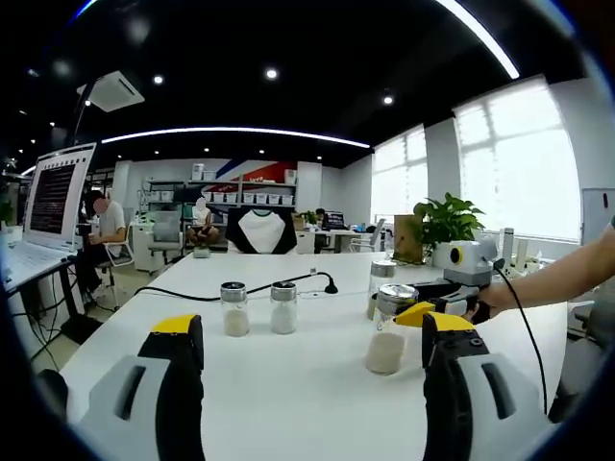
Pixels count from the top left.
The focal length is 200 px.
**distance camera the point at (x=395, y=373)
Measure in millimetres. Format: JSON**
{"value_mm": 206}

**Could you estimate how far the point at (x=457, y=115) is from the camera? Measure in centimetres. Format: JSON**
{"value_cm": 194.6}

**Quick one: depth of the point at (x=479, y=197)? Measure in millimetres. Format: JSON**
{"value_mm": 1801}

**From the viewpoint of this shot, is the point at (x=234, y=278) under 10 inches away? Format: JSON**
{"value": false}

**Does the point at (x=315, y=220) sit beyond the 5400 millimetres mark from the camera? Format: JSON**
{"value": false}

